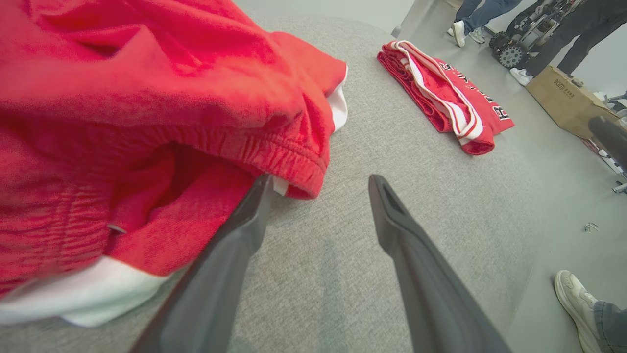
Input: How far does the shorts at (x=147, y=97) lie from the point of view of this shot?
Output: approx. 6.4 cm
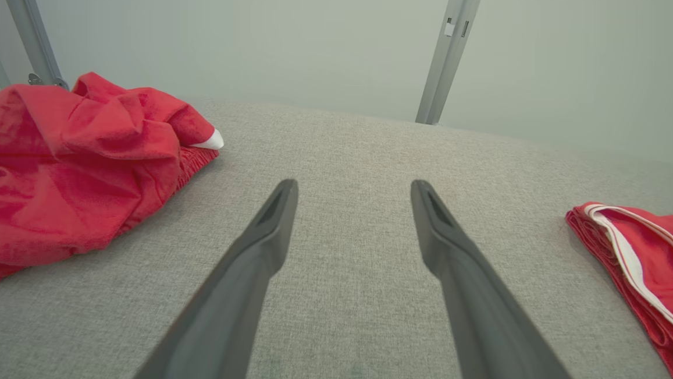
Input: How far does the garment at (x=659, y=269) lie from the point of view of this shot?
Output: approx. 21.5 cm
